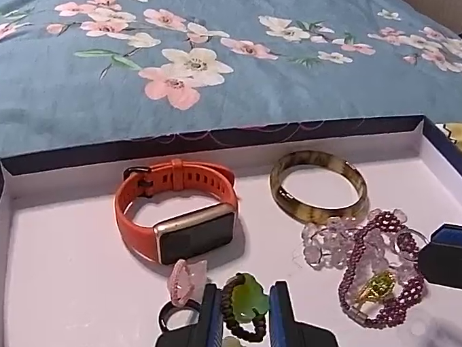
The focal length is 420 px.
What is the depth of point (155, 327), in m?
0.182
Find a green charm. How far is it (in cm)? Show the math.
Position in the image: (247, 299)
Endpoints: (250, 274), (250, 322)
Size in pixels = 322 − 274 = 48 px
Real size ≈ 1.5 cm
Distance from the camera = focal length × real size ÷ size in pixels = 420 × 1.5 ÷ 48 = 13.1 cm
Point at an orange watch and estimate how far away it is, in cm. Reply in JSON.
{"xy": [191, 234], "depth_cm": 20.1}
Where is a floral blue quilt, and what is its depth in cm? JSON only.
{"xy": [161, 16], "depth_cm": 69.4}
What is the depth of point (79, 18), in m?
0.567
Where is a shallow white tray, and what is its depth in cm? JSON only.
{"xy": [74, 305], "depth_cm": 18.5}
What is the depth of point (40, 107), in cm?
40.4
